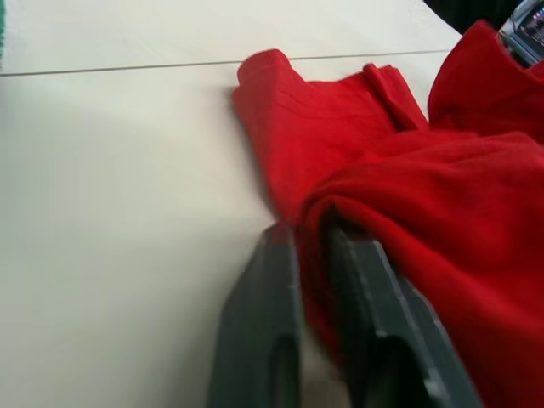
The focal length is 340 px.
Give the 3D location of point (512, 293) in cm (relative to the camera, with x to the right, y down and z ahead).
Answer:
(5.6, 2.1, 7.7)

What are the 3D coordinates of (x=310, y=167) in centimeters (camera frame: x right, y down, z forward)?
(1.6, -1.5, 14.0)

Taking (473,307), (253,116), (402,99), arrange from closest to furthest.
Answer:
(473,307), (253,116), (402,99)

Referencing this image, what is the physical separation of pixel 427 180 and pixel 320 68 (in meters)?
0.172

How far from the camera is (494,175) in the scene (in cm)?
8.9

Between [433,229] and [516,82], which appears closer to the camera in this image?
[433,229]

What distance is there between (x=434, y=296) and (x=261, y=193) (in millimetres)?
79

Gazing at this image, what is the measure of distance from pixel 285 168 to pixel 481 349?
86mm

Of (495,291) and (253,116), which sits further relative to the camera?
(253,116)

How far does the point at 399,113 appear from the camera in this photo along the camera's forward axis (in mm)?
200

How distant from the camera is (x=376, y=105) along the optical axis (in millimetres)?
200

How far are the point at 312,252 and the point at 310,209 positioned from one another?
0.038 feet

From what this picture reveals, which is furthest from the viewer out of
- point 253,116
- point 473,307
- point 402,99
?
point 402,99

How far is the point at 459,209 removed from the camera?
8.3 centimetres

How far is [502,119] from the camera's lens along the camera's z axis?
0.179 m

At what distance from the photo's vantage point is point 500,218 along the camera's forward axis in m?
0.084

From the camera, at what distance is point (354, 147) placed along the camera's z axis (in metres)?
0.170

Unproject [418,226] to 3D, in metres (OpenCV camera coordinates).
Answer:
(0.036, 0.006, 0.081)

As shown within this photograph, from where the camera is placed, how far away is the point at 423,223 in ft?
0.264

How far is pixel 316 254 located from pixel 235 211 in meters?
0.047

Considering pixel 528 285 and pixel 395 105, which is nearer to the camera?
pixel 528 285

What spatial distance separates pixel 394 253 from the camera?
0.074 m
